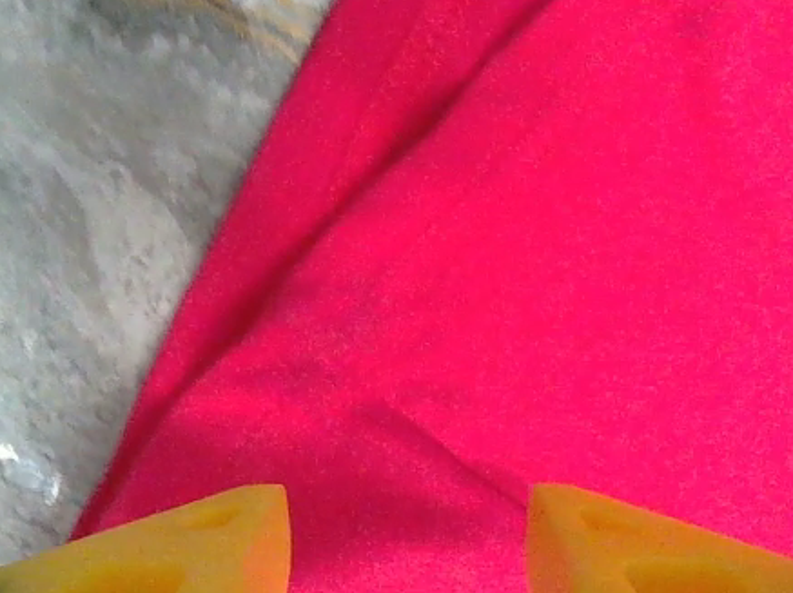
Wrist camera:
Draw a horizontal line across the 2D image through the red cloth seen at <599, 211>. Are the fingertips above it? no
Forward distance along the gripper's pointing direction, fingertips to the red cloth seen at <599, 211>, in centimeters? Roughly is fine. 6 centimeters
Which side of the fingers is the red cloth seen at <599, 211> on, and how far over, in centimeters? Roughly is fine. right: 4 centimeters
